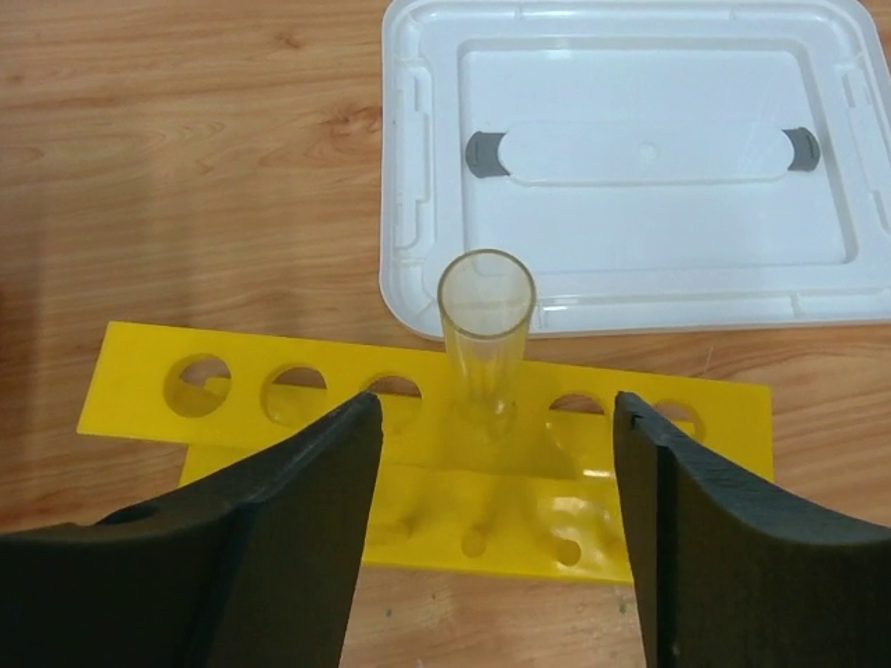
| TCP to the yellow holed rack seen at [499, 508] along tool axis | 0.028 m |
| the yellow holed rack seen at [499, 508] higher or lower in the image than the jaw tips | lower |
